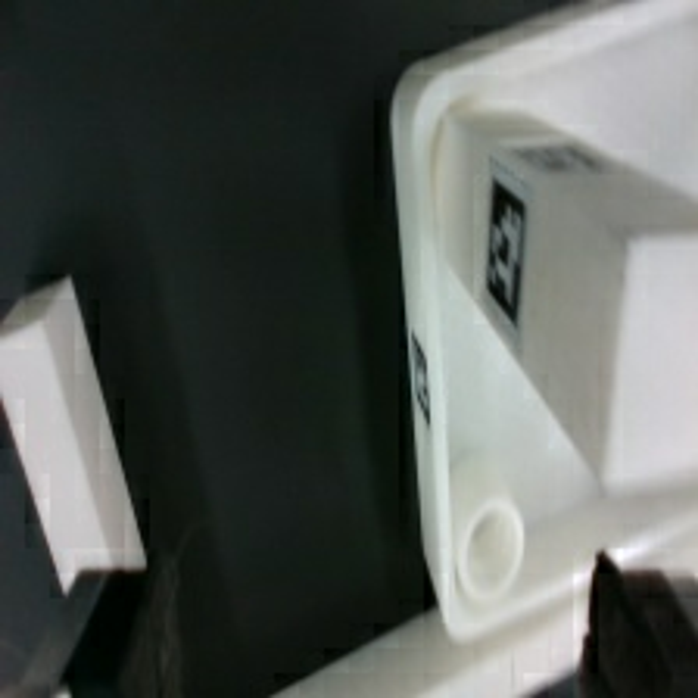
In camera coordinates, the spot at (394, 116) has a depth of 212 mm.
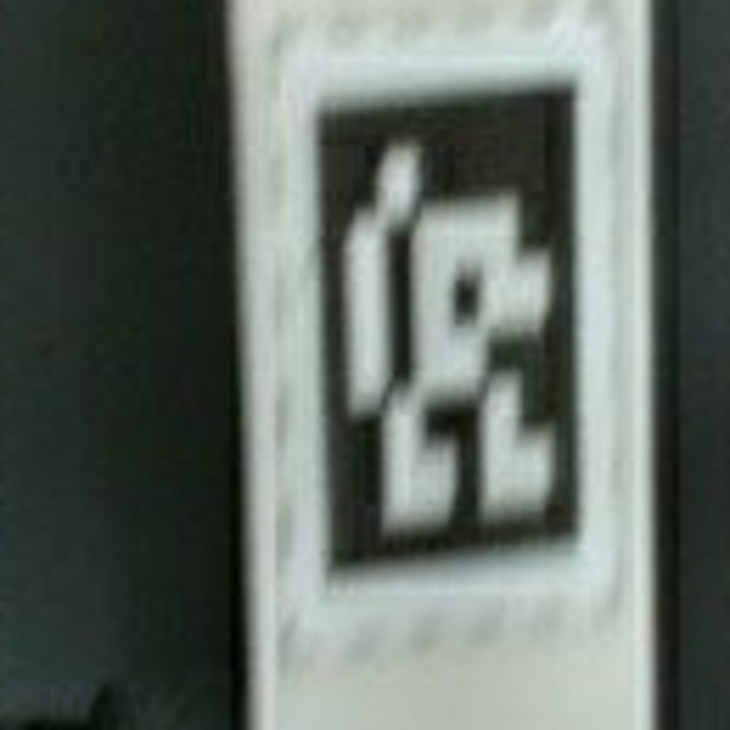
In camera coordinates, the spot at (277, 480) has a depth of 97 mm.
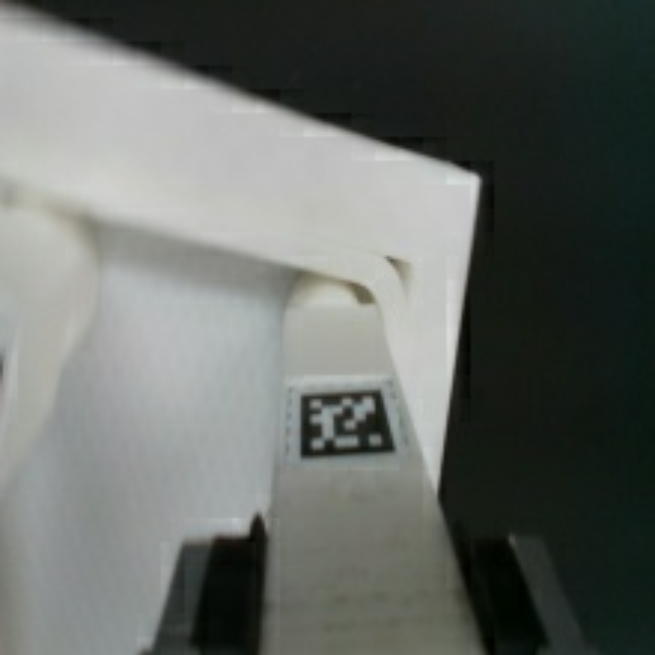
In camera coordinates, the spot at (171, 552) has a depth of 202 mm.
